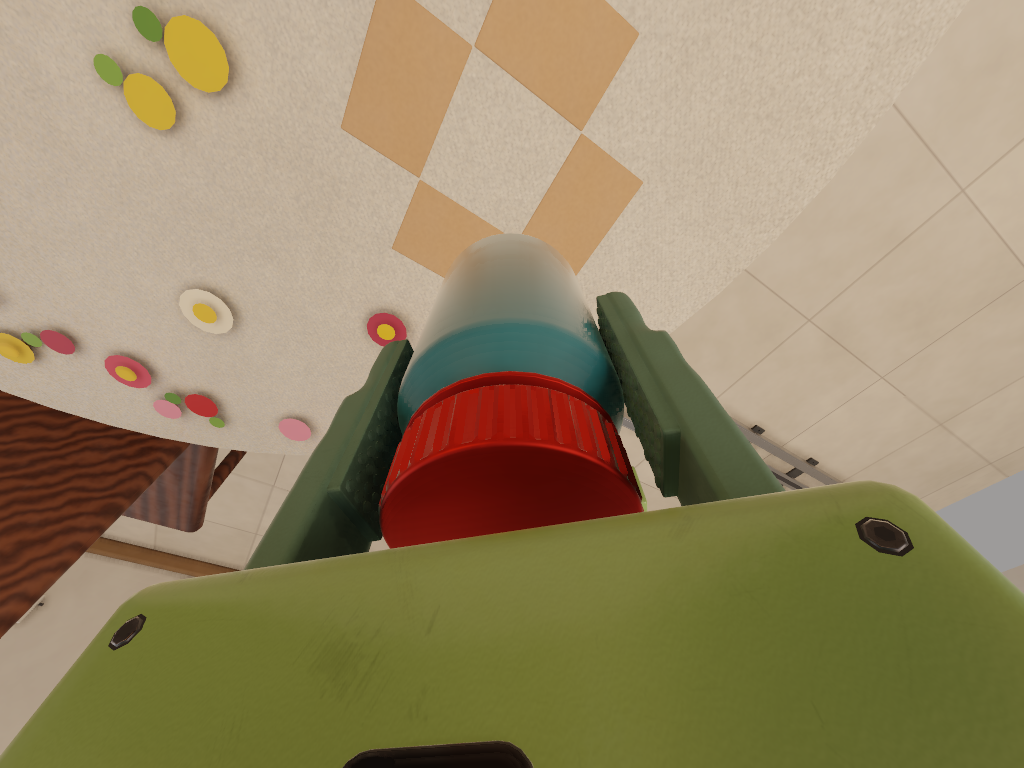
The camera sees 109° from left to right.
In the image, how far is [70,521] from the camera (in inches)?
27.09

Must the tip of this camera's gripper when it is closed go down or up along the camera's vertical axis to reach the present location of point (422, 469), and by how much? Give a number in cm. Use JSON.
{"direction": "down", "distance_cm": 3.5}

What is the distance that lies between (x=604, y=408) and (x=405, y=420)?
5.6cm

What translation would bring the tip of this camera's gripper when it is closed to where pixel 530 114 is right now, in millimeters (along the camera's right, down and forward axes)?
(22, -261, 235)

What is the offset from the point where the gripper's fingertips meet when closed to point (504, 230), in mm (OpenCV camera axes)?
(-7, -168, 302)

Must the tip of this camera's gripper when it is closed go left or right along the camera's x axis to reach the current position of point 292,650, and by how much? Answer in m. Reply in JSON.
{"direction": "left", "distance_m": 0.023}

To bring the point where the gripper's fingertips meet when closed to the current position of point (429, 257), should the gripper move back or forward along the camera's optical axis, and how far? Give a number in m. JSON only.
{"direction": "forward", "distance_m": 0.319}

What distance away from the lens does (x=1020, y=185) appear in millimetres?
1094

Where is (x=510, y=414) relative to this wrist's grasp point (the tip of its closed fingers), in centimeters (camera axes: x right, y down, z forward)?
(0.2, 2.5, -7.2)

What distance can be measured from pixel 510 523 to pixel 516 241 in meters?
0.117

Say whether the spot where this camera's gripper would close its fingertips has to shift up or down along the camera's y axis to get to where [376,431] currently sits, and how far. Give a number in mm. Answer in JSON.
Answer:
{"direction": "down", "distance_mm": 33}

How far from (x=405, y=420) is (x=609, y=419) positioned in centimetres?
5.6

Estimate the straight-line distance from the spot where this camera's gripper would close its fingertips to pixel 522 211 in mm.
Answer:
344

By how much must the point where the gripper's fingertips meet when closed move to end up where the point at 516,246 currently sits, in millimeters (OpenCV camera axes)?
(4, -36, 3)

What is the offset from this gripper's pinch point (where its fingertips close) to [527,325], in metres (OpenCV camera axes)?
(0.006, 0.004, -0.052)

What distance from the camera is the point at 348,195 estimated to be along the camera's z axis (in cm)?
42.3

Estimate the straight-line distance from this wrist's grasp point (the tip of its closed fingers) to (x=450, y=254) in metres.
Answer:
0.357

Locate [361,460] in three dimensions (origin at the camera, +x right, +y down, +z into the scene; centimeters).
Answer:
(-3.8, 1.9, 9.1)

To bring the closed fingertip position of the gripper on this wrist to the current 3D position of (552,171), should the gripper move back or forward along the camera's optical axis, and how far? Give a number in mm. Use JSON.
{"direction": "forward", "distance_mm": 266}

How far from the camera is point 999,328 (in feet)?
4.511
